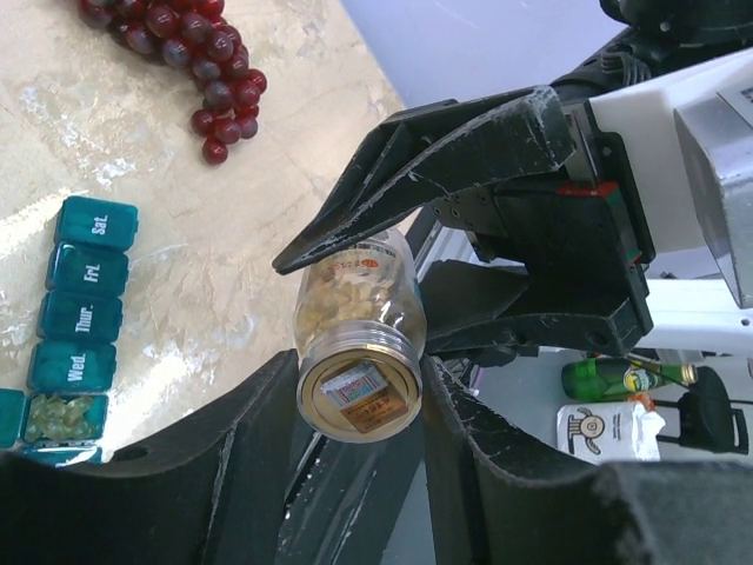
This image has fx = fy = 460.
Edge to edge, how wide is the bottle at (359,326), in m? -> 0.046m wide.
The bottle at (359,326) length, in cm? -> Estimated 7.3cm.
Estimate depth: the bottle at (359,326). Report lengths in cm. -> Roughly 14.3cm from the viewpoint.
